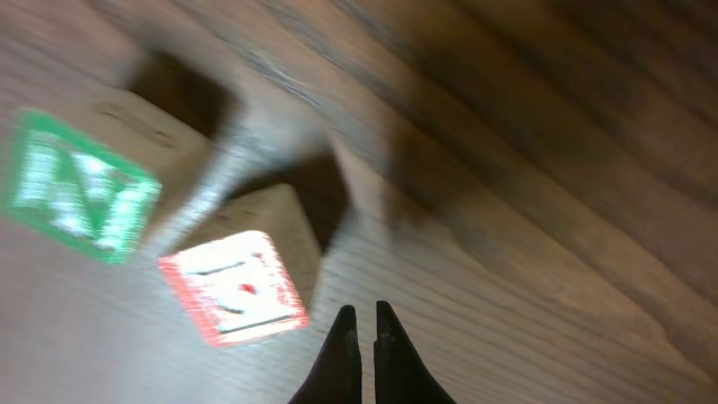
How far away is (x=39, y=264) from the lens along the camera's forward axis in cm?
12.8

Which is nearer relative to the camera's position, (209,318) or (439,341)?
(209,318)

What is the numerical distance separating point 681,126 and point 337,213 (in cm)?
9.9

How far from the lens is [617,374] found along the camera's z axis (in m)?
0.14

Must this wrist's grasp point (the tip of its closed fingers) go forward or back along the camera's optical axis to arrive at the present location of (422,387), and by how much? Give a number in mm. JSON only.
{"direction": "back", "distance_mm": 38}

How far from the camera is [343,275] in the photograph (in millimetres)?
123

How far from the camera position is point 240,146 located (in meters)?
0.11

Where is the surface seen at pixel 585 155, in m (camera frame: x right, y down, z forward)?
(0.065, -0.013, 0.103)

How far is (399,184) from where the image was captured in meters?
0.11

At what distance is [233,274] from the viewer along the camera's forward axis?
3.49 inches

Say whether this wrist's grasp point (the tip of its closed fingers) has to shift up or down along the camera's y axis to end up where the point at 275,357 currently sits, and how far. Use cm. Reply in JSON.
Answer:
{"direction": "down", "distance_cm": 2.6}

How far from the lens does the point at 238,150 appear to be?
107mm

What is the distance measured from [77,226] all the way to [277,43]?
6.6 centimetres

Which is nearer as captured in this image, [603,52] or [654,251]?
[603,52]

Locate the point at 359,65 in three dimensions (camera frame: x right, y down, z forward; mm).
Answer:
(1, -36, 96)

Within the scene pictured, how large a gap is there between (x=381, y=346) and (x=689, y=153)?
103 mm

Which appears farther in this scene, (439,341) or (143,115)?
(439,341)

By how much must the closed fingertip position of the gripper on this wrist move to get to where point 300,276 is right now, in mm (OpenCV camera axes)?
(-15, -14, 3)

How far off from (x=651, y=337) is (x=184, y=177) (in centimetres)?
16.4

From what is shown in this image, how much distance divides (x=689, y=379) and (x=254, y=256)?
165 mm

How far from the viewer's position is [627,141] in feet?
0.33

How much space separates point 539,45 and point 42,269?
17.6 centimetres

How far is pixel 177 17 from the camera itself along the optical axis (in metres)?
0.09

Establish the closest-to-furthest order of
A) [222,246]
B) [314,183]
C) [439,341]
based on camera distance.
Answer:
[222,246]
[314,183]
[439,341]

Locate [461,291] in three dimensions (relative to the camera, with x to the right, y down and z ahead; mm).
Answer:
(36, 31, 124)

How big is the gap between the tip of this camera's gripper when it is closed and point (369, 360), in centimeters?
5.2

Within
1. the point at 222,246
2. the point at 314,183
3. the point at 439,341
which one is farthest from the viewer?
the point at 439,341
